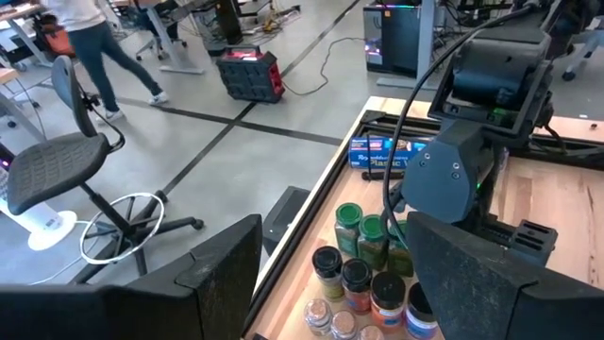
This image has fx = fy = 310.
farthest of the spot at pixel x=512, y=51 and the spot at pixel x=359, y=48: the spot at pixel x=359, y=48
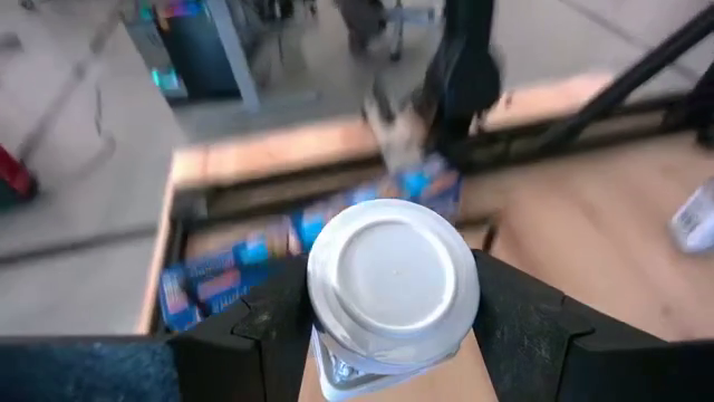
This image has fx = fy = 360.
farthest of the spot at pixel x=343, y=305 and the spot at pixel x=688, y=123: the spot at pixel x=688, y=123
